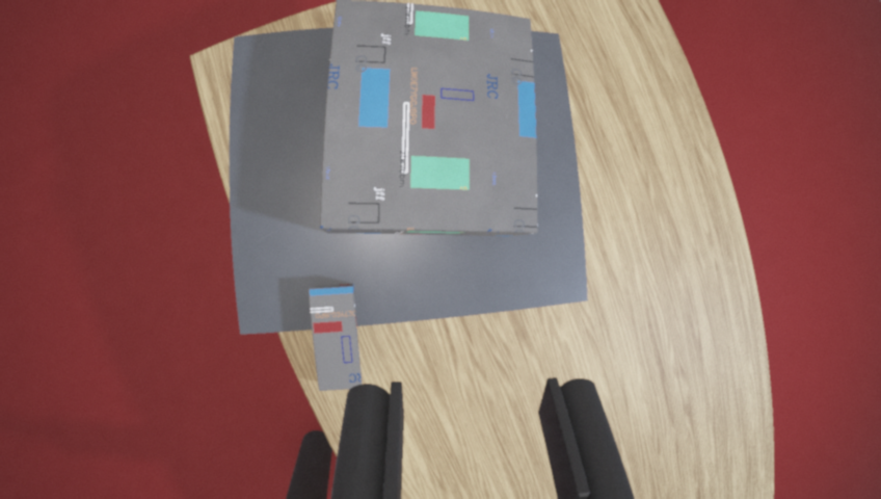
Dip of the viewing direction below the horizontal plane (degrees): 80
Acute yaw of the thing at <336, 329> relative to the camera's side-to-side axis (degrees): 86
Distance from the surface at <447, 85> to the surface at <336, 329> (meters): 0.234
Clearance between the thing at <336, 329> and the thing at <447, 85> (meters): 0.048
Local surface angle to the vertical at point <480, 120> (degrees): 90
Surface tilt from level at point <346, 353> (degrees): 0
